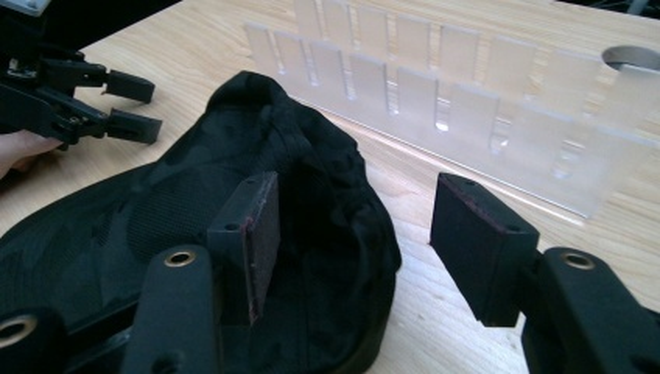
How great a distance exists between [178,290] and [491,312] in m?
0.069

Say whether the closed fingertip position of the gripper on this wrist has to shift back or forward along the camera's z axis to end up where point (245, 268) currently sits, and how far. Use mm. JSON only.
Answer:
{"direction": "back", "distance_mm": 38}

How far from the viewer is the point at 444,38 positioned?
0.865 feet

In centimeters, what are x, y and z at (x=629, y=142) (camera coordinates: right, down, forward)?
(15.4, -2.3, 17.3)

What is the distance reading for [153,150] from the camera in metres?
0.304

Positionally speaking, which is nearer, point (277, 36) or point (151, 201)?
point (151, 201)

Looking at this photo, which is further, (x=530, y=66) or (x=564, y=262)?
(x=530, y=66)

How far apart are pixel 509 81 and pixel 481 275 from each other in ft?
0.746

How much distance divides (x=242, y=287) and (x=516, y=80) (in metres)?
0.261

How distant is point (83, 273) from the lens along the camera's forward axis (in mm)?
198

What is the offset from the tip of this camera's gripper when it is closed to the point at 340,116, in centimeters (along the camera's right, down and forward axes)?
(0.1, -7.0, 19.2)

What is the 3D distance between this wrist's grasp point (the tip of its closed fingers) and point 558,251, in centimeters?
5.8

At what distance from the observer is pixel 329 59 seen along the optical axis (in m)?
0.268

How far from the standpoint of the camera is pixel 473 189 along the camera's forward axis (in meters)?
0.094

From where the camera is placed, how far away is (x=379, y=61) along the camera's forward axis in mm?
238

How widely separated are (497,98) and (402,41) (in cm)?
11.9

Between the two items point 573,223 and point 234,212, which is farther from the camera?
point 573,223

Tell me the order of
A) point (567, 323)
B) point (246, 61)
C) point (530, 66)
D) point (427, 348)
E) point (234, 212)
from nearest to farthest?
point (567, 323), point (234, 212), point (427, 348), point (530, 66), point (246, 61)

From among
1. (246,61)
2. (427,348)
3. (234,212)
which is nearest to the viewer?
(234,212)

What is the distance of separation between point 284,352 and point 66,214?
0.186m

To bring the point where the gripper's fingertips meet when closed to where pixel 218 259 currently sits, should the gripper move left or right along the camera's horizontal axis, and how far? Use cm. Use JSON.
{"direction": "left", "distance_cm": 3.3}

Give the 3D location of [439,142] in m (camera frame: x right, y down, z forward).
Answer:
(0.083, -0.033, 0.254)

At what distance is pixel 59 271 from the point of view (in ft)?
0.666

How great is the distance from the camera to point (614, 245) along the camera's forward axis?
0.206m

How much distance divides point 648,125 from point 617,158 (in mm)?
128

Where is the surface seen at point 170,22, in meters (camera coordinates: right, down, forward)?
(-0.220, -0.226, 0.464)

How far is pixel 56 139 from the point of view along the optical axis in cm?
25.0
